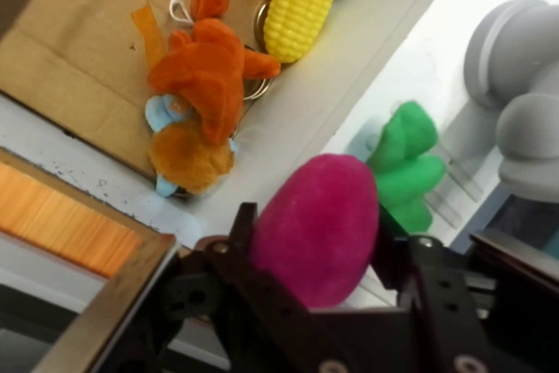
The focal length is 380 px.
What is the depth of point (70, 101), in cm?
19.7
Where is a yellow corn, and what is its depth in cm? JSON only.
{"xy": [296, 16], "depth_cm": 20.6}
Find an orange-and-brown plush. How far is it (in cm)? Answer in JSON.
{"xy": [200, 73], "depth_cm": 17.1}
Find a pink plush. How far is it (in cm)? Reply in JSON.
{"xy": [317, 226], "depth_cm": 12.6}
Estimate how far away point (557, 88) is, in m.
0.136
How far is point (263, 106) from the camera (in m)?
0.236
